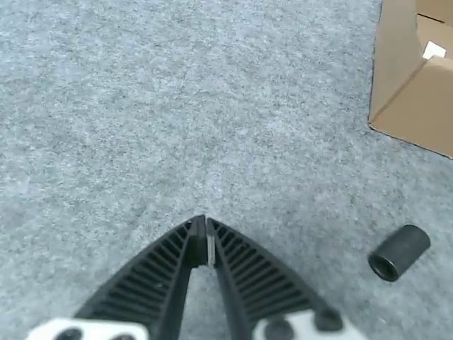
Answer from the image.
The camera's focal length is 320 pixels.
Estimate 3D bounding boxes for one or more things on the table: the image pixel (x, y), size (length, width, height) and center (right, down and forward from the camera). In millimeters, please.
- black cylinder: [404, 246], [34, 18, 17], [99, 48, 188] mm

